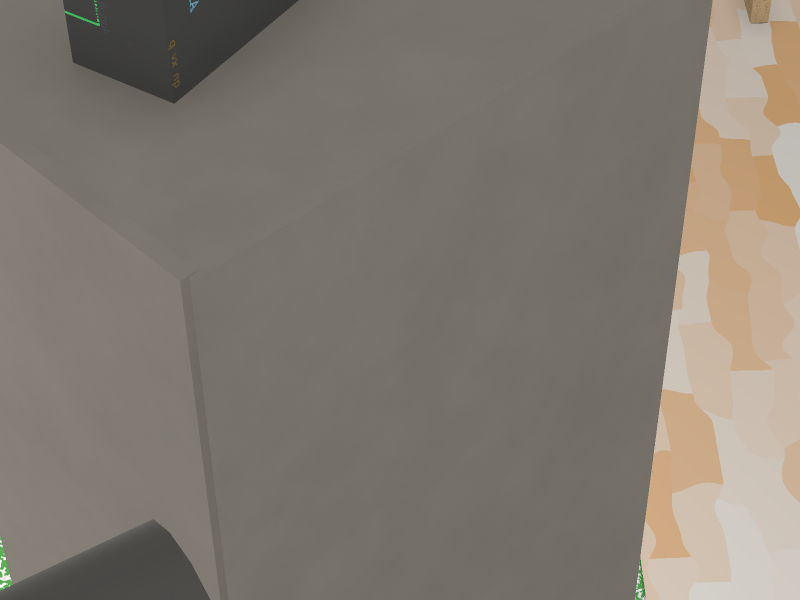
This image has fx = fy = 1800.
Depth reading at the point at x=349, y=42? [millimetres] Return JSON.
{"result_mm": 827}
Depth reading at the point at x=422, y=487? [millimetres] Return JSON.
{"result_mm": 927}
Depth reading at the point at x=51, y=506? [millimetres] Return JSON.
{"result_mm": 967}
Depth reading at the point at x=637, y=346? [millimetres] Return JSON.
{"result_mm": 1024}
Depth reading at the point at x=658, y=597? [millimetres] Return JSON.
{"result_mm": 2282}
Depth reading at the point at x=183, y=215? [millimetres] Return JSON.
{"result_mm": 739}
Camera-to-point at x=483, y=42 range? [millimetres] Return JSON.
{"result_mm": 826}
